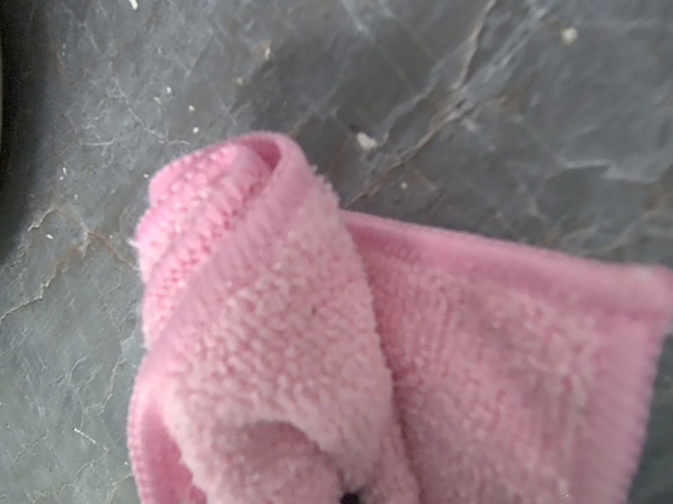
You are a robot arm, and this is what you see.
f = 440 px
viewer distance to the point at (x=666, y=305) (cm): 7.0
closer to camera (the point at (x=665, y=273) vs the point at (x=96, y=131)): point at (x=665, y=273)
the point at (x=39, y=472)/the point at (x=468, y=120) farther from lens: point at (x=39, y=472)
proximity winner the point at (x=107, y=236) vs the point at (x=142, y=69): point at (x=142, y=69)
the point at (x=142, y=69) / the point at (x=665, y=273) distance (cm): 12.8
